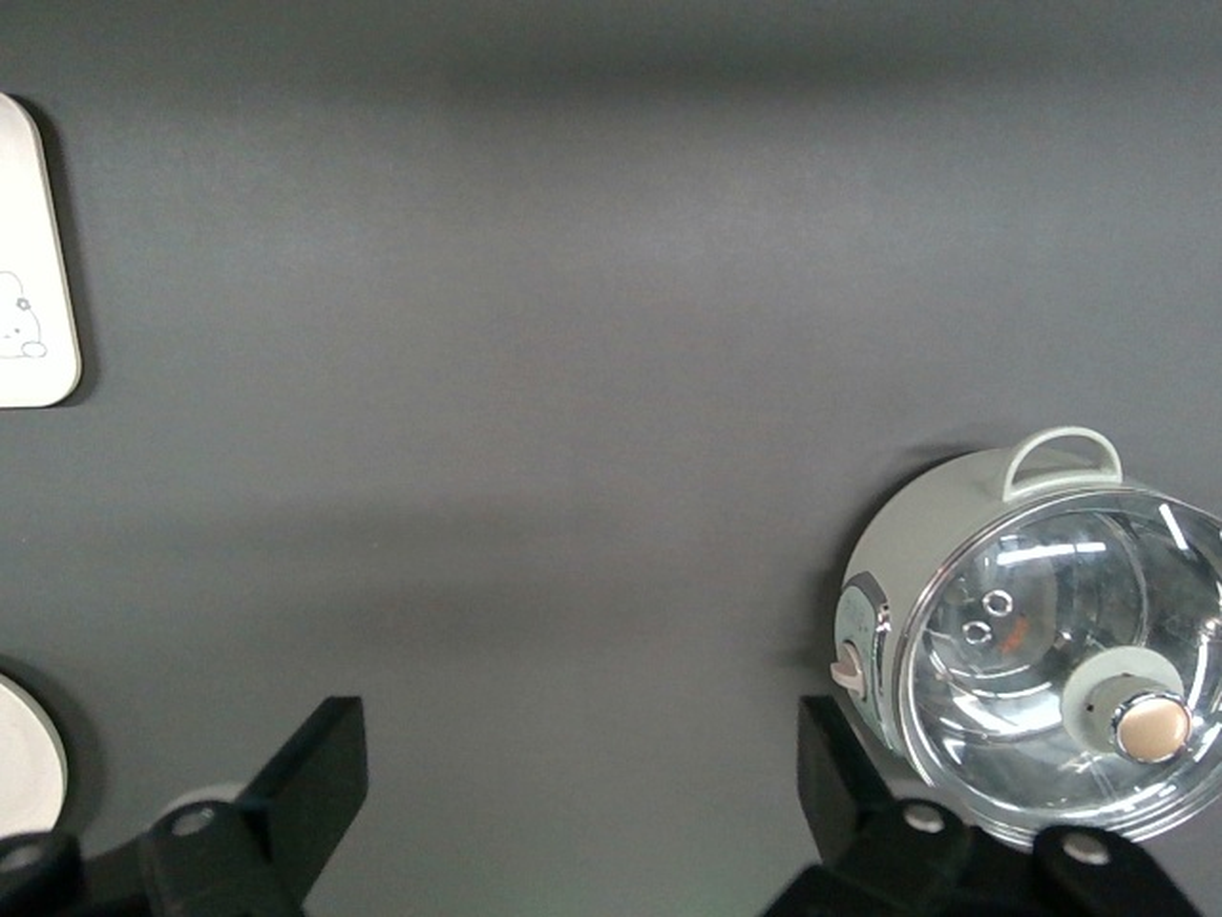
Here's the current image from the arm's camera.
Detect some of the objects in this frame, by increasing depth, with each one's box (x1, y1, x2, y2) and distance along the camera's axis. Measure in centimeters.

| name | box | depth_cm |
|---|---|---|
| white electric cooking pot | [832, 428, 1222, 846] | 50.9 |
| white rectangular board | [0, 94, 80, 409] | 54.4 |

